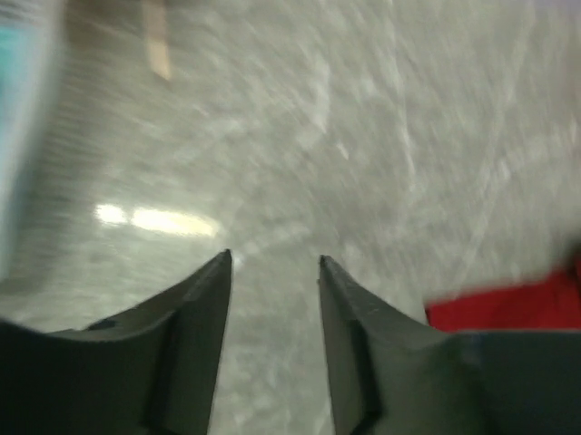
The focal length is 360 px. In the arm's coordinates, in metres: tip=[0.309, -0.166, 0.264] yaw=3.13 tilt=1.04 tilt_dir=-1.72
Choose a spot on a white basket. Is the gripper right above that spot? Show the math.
White basket: pixel (29, 97)
Where the gripper would land: (232, 267)
Offset right in the image: about -0.176 m
Offset up in the image: about 0.134 m
Image right, in the arm's axes = (cos(yaw), sin(yaw)) = (cos(3.13), sin(3.13)) = (-1.000, 0.012)
Image up, in the arm's axes = (-sin(yaw), cos(yaw)) = (-0.012, -1.000)
Move = offset right * image right + offset up * image up = -0.176 * (-1.000, 0.012) + 0.134 * (-0.012, -1.000) = (0.174, -0.136) m
New position = tip + move = (0.309, -0.166) + (0.174, -0.136) = (0.483, -0.302) m
Distance to move = sqrt(0.174^2 + (-0.136)^2) = 0.221 m
Lined up (within 0.02 m)? 0.221 >= 0.02, so no
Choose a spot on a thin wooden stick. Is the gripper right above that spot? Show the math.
Thin wooden stick: pixel (160, 65)
Where the gripper would land: (232, 267)
Offset right in the image: about -0.093 m
Offset up in the image: about 0.235 m
Image right, in the arm's axes = (cos(yaw), sin(yaw)) = (cos(3.13), sin(3.13)) = (-1.000, 0.012)
Image up, in the arm's axes = (-sin(yaw), cos(yaw)) = (-0.012, -1.000)
Move = offset right * image right + offset up * image up = -0.093 * (-1.000, 0.012) + 0.235 * (-0.012, -1.000) = (0.090, -0.236) m
New position = tip + move = (0.309, -0.166) + (0.090, -0.236) = (0.399, -0.402) m
Distance to move = sqrt(0.090^2 + (-0.236)^2) = 0.253 m
Lined up (within 0.02 m)? 0.253 >= 0.02, so no
